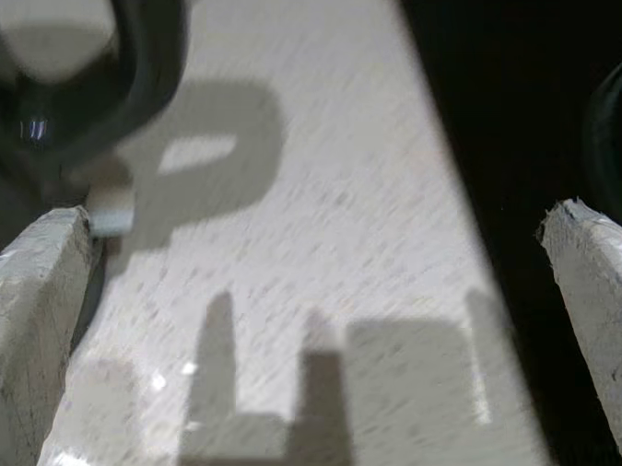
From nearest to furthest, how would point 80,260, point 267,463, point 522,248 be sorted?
point 80,260 < point 267,463 < point 522,248

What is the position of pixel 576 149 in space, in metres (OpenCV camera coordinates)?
(0.127, -0.040, 0.300)

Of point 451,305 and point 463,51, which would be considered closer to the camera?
point 451,305

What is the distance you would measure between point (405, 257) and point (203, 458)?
0.403ft

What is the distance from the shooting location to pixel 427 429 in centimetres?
23.2

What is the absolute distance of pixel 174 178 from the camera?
0.285m

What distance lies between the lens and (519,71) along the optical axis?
1.068ft

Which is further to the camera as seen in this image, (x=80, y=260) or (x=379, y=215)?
(x=379, y=215)

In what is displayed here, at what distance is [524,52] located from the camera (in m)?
0.333

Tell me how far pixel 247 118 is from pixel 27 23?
0.148 meters

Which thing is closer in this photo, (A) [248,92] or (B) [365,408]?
(B) [365,408]

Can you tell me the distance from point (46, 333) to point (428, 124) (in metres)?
0.252

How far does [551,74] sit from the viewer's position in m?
0.325

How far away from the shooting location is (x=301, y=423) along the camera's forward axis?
230 millimetres

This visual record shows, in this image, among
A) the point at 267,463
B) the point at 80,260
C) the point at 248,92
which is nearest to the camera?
the point at 80,260

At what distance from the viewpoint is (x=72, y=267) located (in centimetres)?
10.9

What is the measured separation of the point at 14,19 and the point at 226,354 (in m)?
0.242

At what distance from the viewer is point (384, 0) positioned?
0.360 m

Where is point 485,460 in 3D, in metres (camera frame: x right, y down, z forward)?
(0.065, 0.086, 0.226)

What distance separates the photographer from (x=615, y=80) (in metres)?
0.325

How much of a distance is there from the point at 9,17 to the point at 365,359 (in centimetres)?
28.3

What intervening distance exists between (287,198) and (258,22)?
0.126 metres

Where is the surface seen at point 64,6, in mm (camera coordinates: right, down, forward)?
(-148, -135, 351)
